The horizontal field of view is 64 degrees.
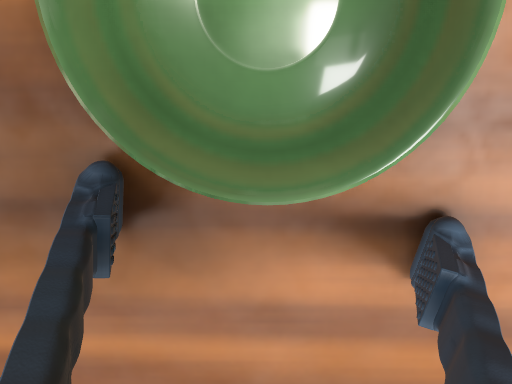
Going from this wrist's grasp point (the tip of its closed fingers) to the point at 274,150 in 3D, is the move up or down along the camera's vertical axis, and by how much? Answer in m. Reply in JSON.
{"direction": "up", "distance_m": 0.026}

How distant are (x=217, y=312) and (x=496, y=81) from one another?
0.15 meters

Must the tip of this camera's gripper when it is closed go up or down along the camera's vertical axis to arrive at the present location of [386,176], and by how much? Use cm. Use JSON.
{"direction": "up", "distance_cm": 1.9}

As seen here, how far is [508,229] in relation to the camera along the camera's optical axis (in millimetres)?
173

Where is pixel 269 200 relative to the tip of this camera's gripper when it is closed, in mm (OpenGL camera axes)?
(-3, 10, 60)

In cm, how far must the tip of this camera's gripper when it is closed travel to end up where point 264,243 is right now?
1.2

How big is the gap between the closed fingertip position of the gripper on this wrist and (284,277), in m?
0.03

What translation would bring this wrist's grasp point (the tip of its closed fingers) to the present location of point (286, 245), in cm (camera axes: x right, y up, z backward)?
(0.7, -1.1, -0.5)

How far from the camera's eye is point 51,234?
0.603 feet

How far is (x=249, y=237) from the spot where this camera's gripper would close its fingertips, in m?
0.01

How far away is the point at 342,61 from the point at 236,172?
0.174 feet

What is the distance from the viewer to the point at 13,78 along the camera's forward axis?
0.16 m

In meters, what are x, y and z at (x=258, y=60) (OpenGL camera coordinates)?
(0.001, 0.046, -0.143)

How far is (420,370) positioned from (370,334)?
36 millimetres

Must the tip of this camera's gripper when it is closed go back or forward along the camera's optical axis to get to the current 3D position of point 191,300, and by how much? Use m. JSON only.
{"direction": "forward", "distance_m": 0.019}

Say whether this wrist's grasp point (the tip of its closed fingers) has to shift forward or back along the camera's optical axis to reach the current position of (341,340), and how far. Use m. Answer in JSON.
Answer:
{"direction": "forward", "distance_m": 0.026}

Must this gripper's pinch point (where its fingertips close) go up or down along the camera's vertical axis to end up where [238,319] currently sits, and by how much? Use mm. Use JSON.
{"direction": "down", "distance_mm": 49}

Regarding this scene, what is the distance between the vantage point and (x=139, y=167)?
169mm

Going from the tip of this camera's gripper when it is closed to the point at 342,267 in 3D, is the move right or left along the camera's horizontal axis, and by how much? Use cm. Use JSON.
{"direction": "right", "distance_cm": 3.2}

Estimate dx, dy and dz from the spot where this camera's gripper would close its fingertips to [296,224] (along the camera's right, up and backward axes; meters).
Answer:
(0.011, -0.002, 0.000)
